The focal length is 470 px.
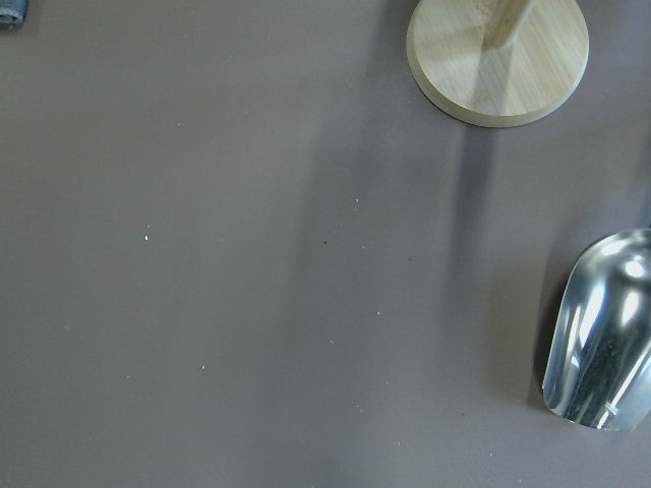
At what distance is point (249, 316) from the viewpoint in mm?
374

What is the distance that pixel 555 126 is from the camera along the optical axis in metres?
0.386

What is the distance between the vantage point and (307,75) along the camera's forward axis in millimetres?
408

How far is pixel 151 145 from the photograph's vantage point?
406 millimetres

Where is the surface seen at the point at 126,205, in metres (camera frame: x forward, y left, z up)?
(0.397, 0.169, 0.031)

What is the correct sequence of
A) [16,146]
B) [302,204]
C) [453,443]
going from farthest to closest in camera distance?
1. [16,146]
2. [302,204]
3. [453,443]

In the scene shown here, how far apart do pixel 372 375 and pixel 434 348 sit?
5.2 cm

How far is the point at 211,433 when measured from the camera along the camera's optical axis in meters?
0.360

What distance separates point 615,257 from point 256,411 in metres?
0.286

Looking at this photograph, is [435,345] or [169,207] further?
[169,207]

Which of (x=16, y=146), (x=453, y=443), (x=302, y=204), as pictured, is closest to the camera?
(x=453, y=443)

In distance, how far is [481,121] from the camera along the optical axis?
386 mm

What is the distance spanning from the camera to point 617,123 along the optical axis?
0.383 meters

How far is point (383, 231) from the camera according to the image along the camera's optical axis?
0.380 meters

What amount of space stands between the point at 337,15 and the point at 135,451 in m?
0.398

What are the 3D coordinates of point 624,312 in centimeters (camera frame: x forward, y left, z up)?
(33.4, -21.2, -5.0)

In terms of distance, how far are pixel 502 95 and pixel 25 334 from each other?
1.428 feet

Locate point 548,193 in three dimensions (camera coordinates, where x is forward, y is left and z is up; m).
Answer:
(0.377, -0.178, 0.039)

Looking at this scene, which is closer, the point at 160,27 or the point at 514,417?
the point at 514,417

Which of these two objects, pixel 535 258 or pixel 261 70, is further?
pixel 261 70

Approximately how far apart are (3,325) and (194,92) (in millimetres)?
252

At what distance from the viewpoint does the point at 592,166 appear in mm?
378

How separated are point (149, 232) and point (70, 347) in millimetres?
111
